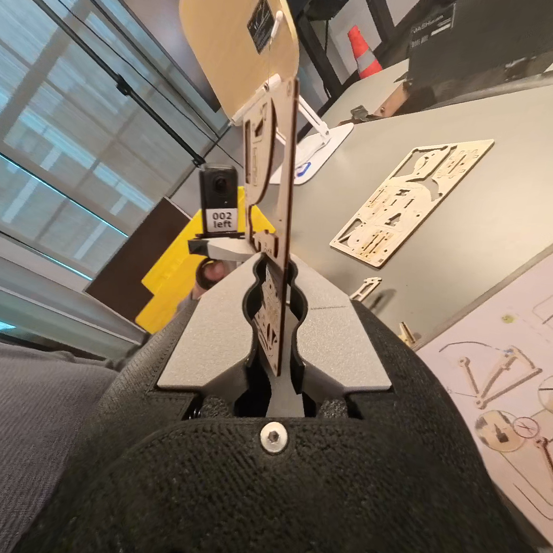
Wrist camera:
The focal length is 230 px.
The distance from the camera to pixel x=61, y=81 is 2.03 m.
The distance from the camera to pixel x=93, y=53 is 0.70 m.
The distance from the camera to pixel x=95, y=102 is 2.15 m.
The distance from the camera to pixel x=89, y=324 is 2.66 m.
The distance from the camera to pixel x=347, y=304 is 0.09 m.
